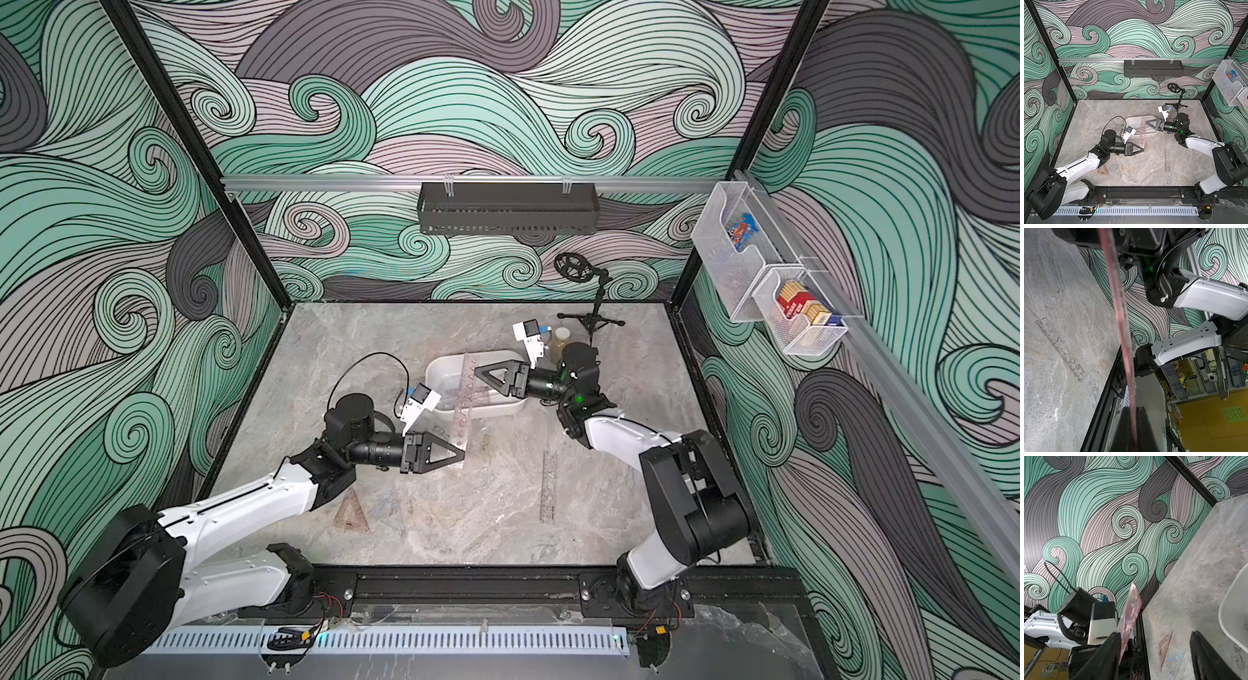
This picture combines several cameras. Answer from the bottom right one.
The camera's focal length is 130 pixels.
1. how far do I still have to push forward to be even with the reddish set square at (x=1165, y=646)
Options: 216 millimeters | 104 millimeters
216 millimeters
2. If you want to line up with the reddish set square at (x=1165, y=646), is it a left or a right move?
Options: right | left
right
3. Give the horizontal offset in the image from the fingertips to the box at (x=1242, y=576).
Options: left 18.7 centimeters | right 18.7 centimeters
right 18.7 centimeters
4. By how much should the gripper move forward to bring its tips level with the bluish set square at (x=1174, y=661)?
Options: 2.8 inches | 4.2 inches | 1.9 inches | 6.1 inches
6.1 inches
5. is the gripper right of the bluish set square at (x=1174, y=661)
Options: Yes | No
No
